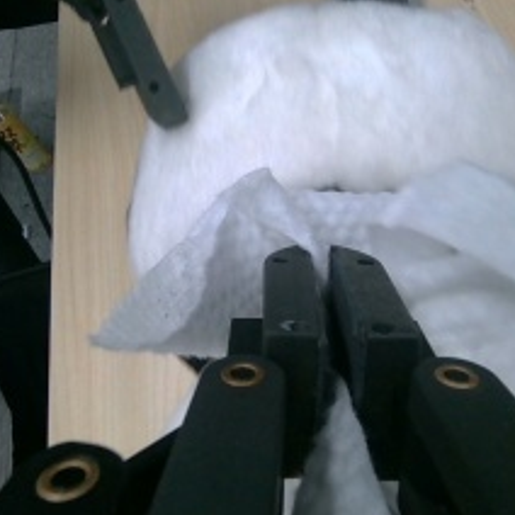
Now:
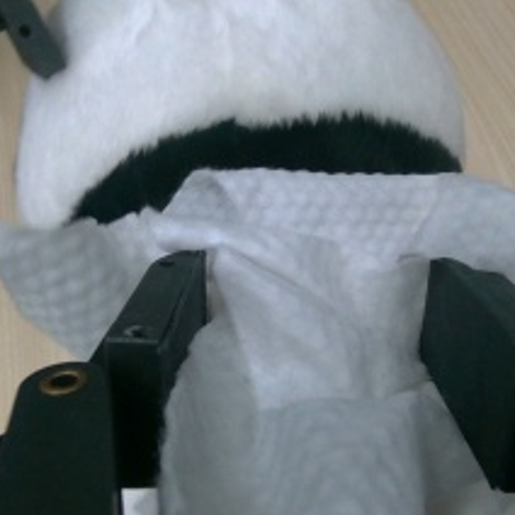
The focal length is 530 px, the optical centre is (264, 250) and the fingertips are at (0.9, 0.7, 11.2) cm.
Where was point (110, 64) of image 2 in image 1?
[221, 129]
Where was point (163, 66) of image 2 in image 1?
[272, 133]
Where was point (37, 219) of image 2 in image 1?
[145, 269]
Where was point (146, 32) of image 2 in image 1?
[257, 99]
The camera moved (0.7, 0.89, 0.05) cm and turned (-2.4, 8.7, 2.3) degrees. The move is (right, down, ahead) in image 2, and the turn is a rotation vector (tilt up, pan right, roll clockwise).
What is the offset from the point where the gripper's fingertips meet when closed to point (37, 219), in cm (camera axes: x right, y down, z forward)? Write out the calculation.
Match in image 1: (145, 269)
Lens distortion: small
With the camera's turn undone = (145, 269) rotated by (2.4, -8.7, -2.3) degrees = (57, 254)
Shift in y = 254 - 219 = 35 px
Pixels from centre = 254 - 250 = 4 px
Depth = (focal length * move down - pixels from centre * move ahead) / shift = (530 * 0.89 - 4 * 0.05) / 35 = (471.7 - 0.2) / 35 = 471.5 / 35 = 13.5 cm
Right of the camera = (x - centre x) * depth / focal length = (37 - 264) * 13.5 / 530 = -5.8 cm
Down from the camera = (y - centre y) * depth / focal length = (219 - 250) * 13.5 / 530 = -0.8 cm
From the fingertips = (right, down, depth) - fingertips = (-5.8, -0.8, 13.5) - (0.9, 0.7, 11.2) = (-6.7, -1.5, 2.3) cm
Between the fingers? no
